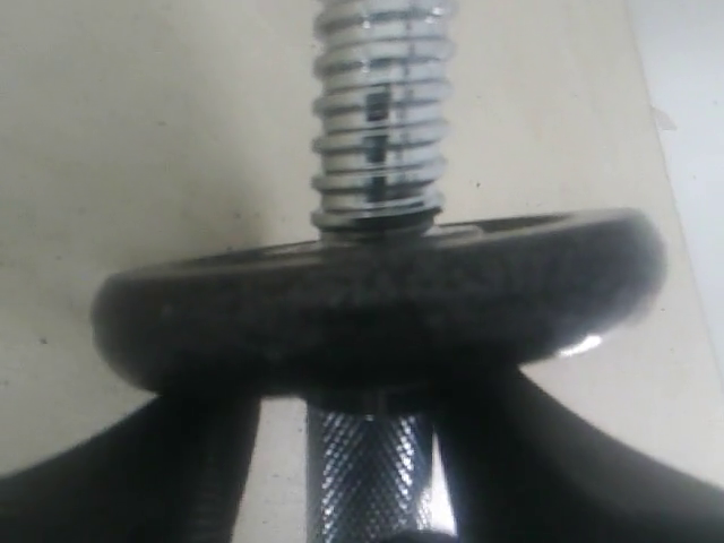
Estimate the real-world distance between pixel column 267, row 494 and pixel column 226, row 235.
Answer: around 7.3 centimetres
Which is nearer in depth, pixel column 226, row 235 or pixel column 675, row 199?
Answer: pixel column 226, row 235
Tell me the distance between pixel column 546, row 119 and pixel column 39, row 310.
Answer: around 20.7 centimetres
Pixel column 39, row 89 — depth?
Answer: around 10.6 centimetres
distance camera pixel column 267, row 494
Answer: around 15.4 centimetres
